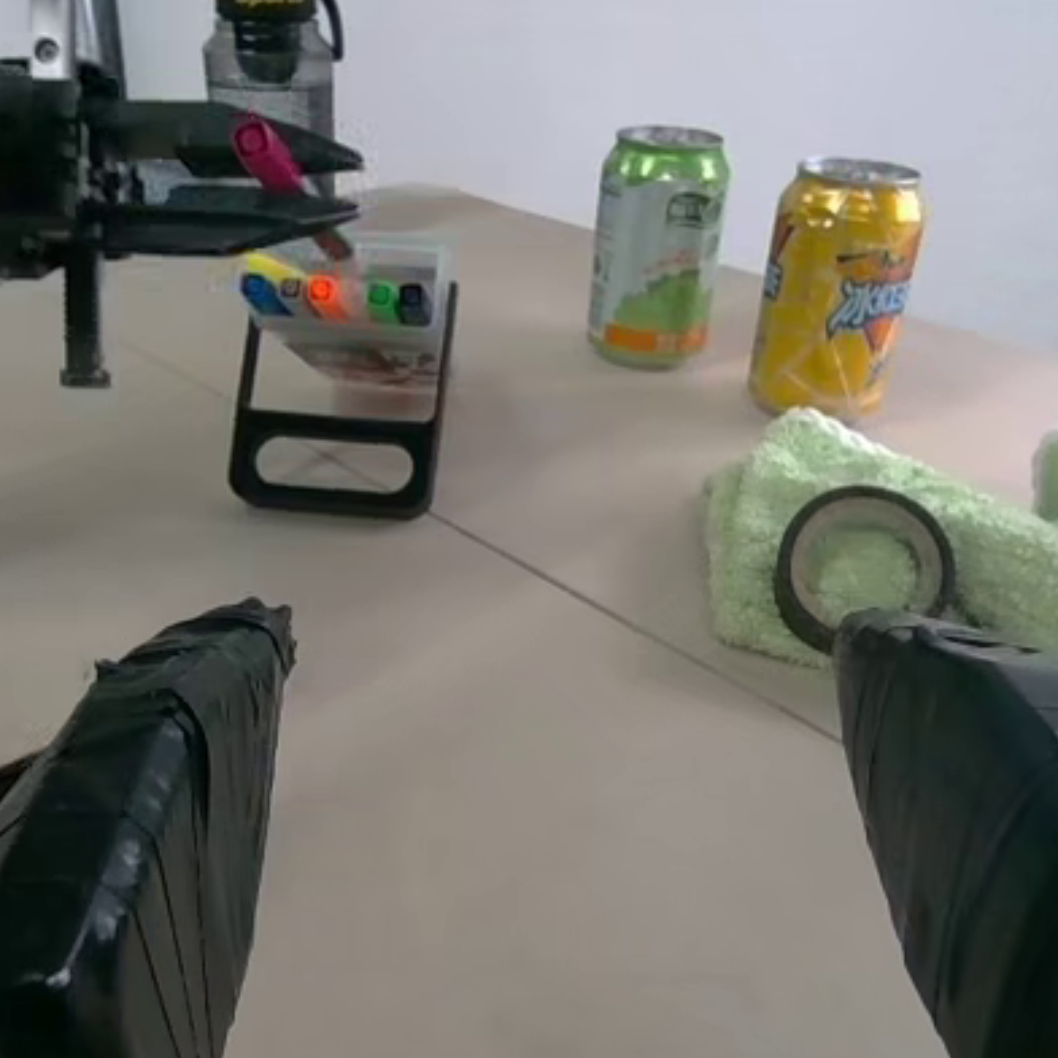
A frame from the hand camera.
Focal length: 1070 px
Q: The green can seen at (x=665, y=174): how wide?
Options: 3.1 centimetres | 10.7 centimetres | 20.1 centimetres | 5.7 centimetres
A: 5.7 centimetres
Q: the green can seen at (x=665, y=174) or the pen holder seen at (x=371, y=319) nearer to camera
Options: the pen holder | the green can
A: the pen holder
